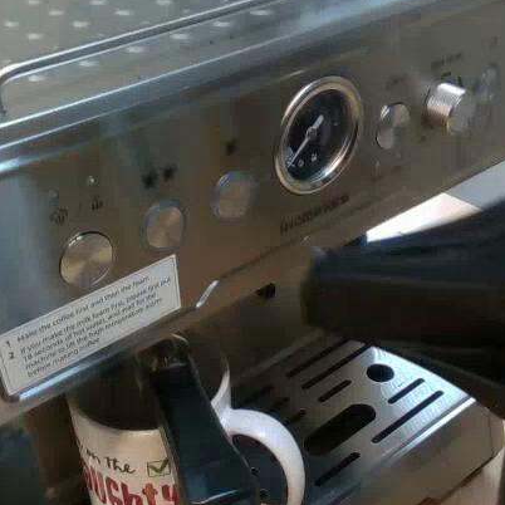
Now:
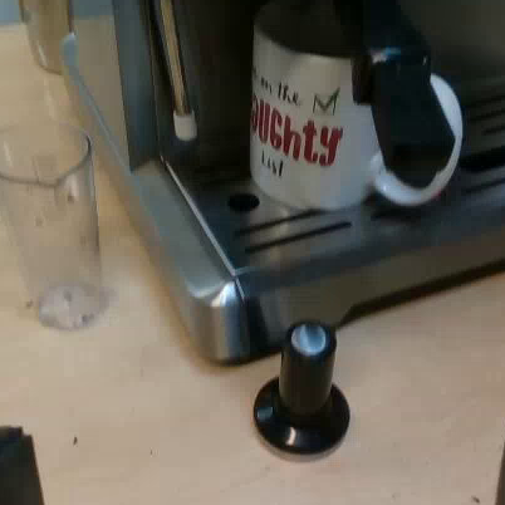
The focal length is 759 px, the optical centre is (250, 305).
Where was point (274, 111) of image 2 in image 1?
[107, 478]
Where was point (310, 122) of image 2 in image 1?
[148, 484]
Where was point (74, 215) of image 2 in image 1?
out of view
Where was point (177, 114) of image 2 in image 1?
hidden
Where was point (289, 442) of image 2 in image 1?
out of view
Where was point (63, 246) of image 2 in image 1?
out of view
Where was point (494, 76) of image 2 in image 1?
[315, 331]
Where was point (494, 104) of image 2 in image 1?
[322, 363]
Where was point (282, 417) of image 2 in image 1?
out of view
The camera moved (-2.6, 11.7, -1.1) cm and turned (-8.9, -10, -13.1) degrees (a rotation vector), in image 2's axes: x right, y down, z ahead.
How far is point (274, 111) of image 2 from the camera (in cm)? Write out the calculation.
Match in image 1: (107, 478)
Lens distortion: small
With the camera's turn undone = (107, 478) rotated by (8.9, 10, 13.1) degrees = (221, 335)
Parallax in y = 335 - 111 = 224 px
Pixels from centre = 335 - 305 = 30 px
Depth = (focal length · move down - pixels from centre · move ahead) / parallax = (759 · 11.7 - 30 · (-1.1)) / 224 = (8880.3 - (-33)) / 224 = 8913.3 / 224 = 39.8 cm
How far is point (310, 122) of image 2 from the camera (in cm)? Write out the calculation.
Match in image 1: (148, 484)
Lens distortion: small
With the camera's turn undone = (148, 484) rotated by (8.9, 10, 13.1) degrees = (258, 351)
Parallax in y = 351 - 122 = 229 px
Pixels from centre = 351 - 305 = 46 px
Depth = (focal length · move down - pixels from centre · move ahead) / parallax = (759 · 11.7 - 46 · (-1.1)) / 229 = (8880.3 - (-50.6)) / 229 = 8930.9 / 229 = 39.0 cm
